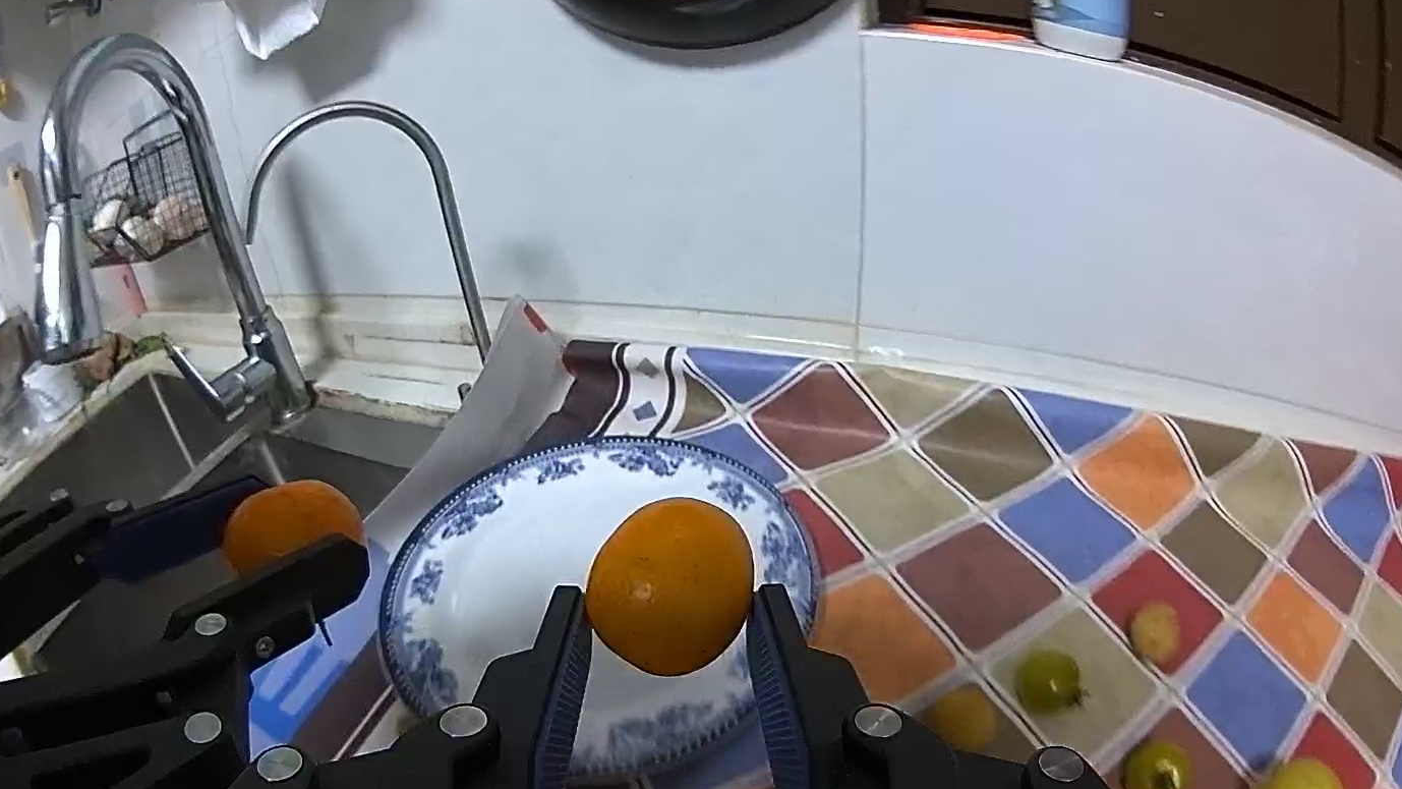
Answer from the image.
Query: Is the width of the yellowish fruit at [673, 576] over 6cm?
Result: Nope
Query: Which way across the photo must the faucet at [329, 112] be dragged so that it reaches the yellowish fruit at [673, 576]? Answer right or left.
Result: Right
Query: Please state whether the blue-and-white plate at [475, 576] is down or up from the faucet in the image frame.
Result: Down
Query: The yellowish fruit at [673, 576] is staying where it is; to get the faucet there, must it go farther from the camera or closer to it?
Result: Closer
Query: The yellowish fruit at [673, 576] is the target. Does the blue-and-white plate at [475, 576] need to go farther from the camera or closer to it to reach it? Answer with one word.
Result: Closer
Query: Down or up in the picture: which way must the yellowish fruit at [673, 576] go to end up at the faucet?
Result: Up
